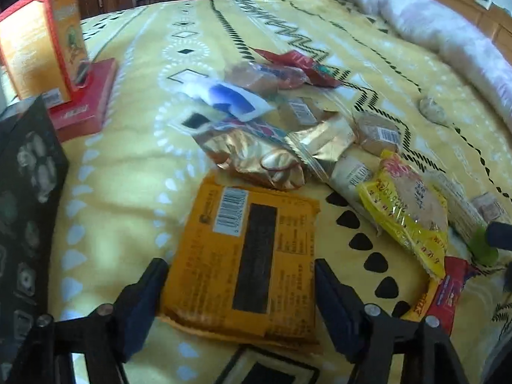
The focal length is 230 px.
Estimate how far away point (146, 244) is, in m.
0.121
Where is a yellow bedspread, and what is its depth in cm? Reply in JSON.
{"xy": [133, 180], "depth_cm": 14.8}
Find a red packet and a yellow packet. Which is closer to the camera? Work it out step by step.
Red packet: pixel (318, 74), depth ≈ 25.0 cm
Yellow packet: pixel (239, 282), depth ≈ 10.1 cm
Comparison: 10.1 < 25.0
Closer to the camera: yellow packet
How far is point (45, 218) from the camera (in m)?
0.113
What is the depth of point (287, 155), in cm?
14.3
